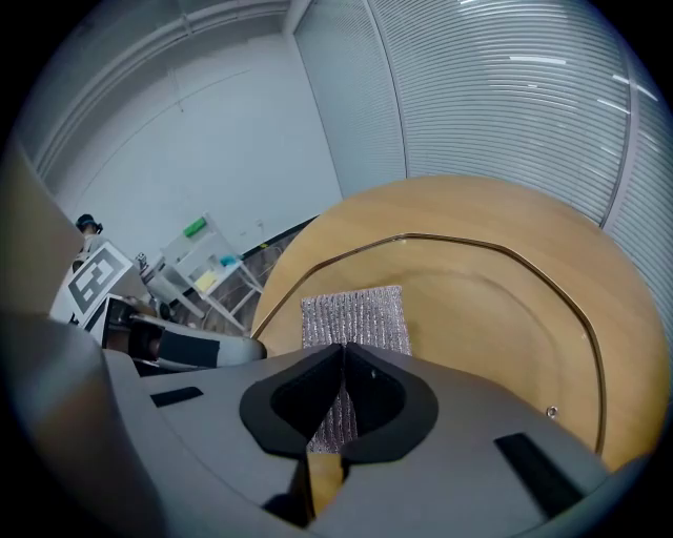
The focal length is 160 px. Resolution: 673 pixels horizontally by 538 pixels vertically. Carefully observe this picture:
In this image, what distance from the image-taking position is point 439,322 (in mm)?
161

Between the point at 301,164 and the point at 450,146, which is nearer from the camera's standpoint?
the point at 450,146

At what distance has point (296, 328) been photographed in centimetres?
20.3

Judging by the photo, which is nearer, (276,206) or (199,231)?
(199,231)

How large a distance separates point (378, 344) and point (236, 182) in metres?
2.085

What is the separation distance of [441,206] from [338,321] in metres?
0.400

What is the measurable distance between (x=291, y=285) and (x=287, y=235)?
1.973m

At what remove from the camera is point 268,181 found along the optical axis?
1.589 m

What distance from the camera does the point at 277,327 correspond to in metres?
0.211

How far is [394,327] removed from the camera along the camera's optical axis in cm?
11.8

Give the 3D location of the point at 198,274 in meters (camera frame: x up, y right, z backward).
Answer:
(-0.079, -1.583, -1.381)

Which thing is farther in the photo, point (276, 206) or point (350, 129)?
point (276, 206)

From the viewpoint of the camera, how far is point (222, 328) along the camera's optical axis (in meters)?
1.209

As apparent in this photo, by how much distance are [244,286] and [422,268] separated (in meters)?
1.760

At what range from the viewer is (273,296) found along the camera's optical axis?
0.258 m

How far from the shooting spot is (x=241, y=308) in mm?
1332

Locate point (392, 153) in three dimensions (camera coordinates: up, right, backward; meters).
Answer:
(0.777, 0.337, -0.925)
